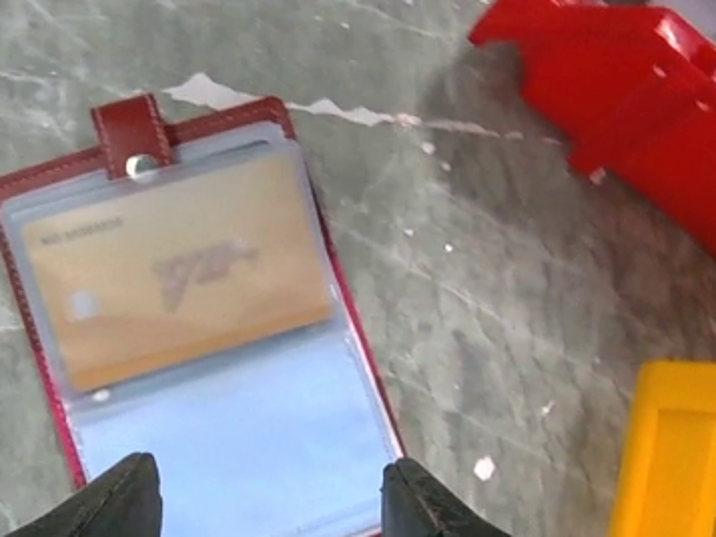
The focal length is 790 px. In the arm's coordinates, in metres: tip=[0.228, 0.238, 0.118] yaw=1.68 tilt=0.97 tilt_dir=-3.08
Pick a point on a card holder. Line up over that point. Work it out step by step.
Card holder: pixel (265, 419)
Going straight down, the gripper lands at: (267, 456)
Gap right in the picture ≈ -0.001 m
Gap up in the picture ≈ 0.012 m
Picture right, in the arm's axes = (cos(yaw), sin(yaw)) = (cos(1.68), sin(1.68)) = (-0.109, 0.994)
Picture up, in the arm's axes = (-sin(yaw), cos(yaw)) = (-0.994, -0.109)
Move = gap right · picture right + gap up · picture up = -0.001 · (-0.109, 0.994) + 0.012 · (-0.994, -0.109) = (-0.012, -0.002) m
Target = tip + move = (0.228, 0.238) + (-0.012, -0.002) = (0.216, 0.236) m
Distance to move = √((-0.012)² + (-0.002)²) = 0.012 m
Lined up already (within 0.02 m)? 0.012 < 0.02, so yes
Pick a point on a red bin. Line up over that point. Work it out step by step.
Red bin: pixel (652, 105)
Going straight down, the gripper lands at: (267, 456)
Gap right in the picture ≈ 0.104 m
Gap up in the picture ≈ 0.098 m
Picture right, in the arm's axes = (cos(yaw), sin(yaw)) = (cos(1.68), sin(1.68)) = (-0.109, 0.994)
Picture up, in the arm's axes = (-sin(yaw), cos(yaw)) = (-0.994, -0.109)
Move = gap right · picture right + gap up · picture up = 0.104 · (-0.109, 0.994) + 0.098 · (-0.994, -0.109) = (-0.109, 0.093) m
Target = tip + move = (0.228, 0.238) + (-0.109, 0.093) = (0.119, 0.331) m
Distance to move = √((-0.109)² + 0.093²) = 0.143 m
Lined up already (within 0.02 m)? 0.143 ≥ 0.02, so no
